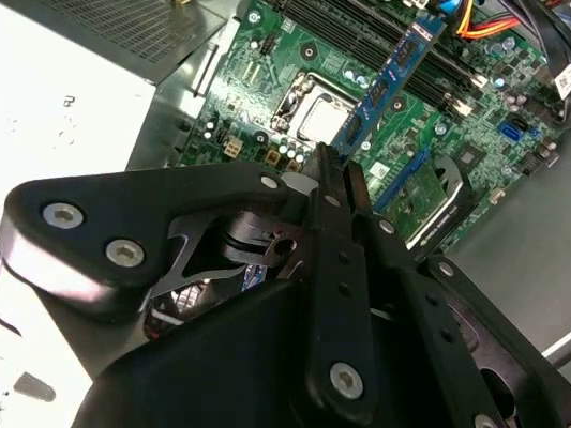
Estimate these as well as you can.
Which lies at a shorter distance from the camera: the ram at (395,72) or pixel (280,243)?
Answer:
Pixel (280,243).
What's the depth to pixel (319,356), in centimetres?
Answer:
Approx. 6.8 cm.
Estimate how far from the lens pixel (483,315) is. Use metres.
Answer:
Approx. 0.108 m.
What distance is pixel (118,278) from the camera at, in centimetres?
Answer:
Approx. 7.0 cm.
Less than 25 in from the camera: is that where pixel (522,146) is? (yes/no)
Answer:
Yes.
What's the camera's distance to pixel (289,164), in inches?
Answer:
Approx. 13.2 in.
